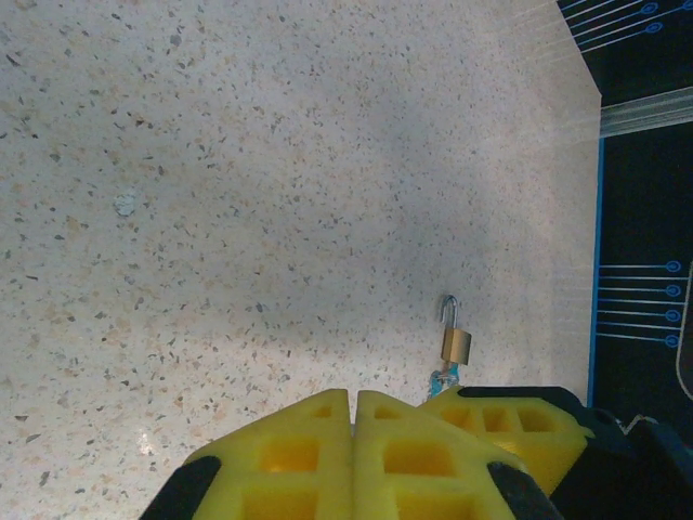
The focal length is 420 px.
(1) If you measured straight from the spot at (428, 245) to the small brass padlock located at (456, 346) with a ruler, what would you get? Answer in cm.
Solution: 7.8
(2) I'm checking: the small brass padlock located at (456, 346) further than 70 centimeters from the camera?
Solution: No
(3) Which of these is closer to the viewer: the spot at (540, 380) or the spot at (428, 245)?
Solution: spot at (428, 245)
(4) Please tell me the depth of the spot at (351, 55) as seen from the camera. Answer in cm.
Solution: 24.6
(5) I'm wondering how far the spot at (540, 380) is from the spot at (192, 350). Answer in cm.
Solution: 41.2
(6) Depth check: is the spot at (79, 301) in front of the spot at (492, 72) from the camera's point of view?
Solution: Yes
